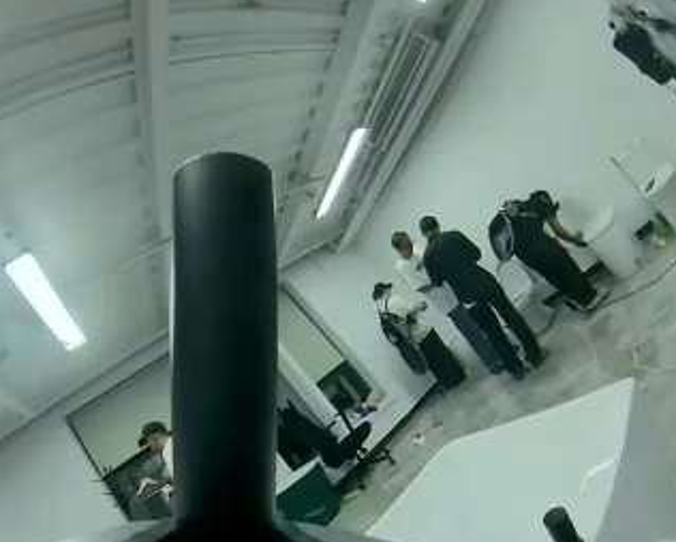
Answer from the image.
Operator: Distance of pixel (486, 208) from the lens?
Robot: 391.1 centimetres
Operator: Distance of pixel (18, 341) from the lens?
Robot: 166.5 centimetres
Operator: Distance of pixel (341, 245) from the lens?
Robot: 511.6 centimetres
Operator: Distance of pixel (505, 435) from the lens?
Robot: 93.0 centimetres
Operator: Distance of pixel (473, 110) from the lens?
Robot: 353.7 centimetres
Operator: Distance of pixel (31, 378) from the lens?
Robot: 194.7 centimetres
